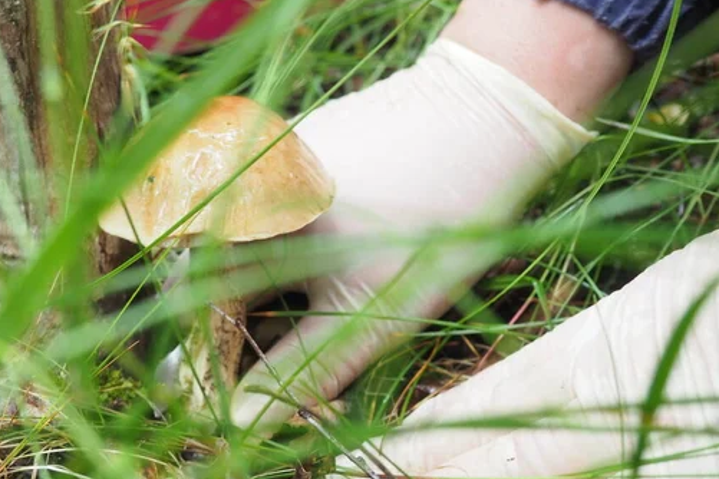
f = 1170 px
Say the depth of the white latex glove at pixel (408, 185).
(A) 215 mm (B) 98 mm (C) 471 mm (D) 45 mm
C

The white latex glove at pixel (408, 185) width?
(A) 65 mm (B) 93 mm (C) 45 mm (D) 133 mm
B

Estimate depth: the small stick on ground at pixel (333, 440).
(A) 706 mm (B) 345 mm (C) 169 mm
B

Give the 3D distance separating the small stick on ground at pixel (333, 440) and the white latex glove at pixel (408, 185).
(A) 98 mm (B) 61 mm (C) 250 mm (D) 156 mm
D

